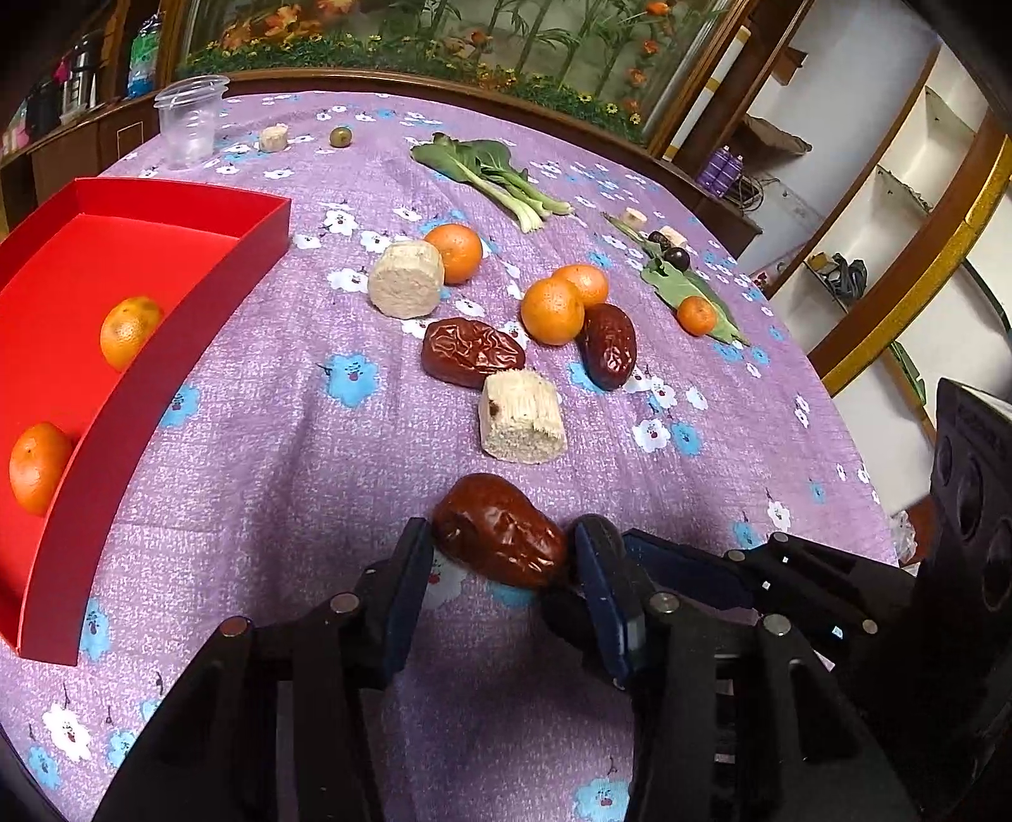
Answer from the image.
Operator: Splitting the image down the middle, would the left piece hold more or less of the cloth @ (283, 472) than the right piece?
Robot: more
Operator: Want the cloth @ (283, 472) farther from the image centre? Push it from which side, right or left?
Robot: right
